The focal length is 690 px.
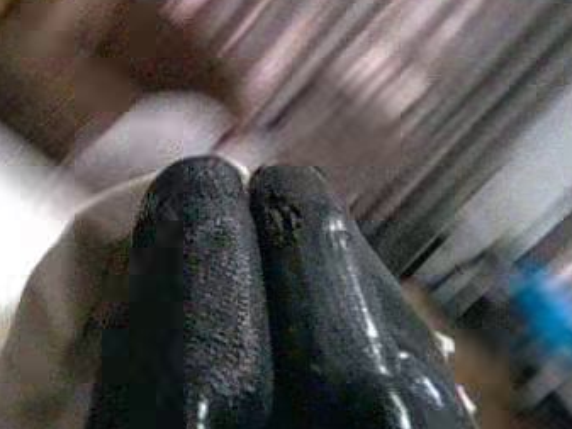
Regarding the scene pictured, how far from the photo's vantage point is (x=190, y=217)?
71mm

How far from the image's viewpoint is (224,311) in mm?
62

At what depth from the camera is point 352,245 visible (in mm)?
75

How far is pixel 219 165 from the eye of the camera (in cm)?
8.0

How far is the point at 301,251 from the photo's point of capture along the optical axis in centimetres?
7.4

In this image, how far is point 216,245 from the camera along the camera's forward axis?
0.222ft

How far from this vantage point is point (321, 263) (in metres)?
0.072

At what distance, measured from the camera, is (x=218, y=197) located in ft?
0.243
